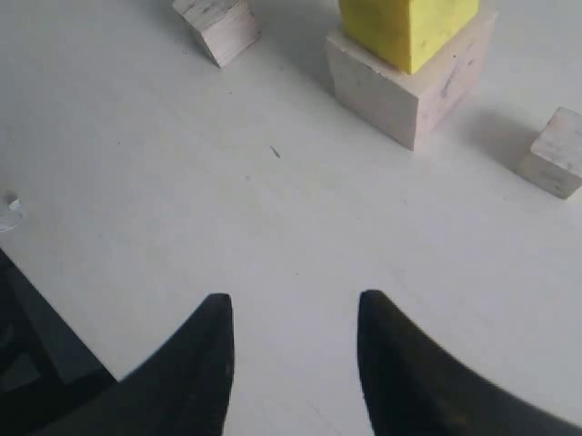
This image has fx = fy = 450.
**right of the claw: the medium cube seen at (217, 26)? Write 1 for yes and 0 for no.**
0

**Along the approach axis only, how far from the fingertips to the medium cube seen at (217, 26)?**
About 12.4 in along the axis.

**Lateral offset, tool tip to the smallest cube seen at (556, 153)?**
Just about 6.8 in right.

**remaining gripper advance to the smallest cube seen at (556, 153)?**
Something like 7.1 in.

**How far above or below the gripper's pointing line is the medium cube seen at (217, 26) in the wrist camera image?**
Around 3.1 in up, I think.

